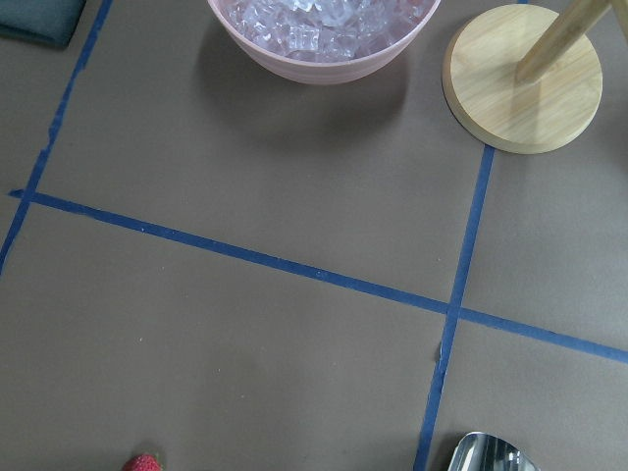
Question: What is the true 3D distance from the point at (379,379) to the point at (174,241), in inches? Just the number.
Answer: 8.5

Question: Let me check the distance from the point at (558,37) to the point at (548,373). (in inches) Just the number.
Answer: 10.8

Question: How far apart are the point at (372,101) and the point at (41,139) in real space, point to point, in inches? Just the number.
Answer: 12.3

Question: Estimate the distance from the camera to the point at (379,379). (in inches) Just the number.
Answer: 15.2

